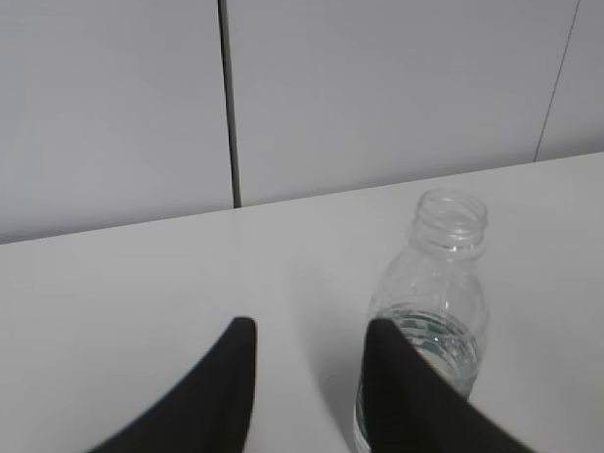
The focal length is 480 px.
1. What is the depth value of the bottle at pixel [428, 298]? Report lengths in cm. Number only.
21.7
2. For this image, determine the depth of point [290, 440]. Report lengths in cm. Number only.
29.8
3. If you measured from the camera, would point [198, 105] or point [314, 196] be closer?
point [198, 105]
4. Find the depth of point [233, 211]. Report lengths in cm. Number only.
52.1
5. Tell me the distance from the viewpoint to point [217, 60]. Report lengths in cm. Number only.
43.7
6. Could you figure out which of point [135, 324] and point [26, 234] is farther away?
point [26, 234]
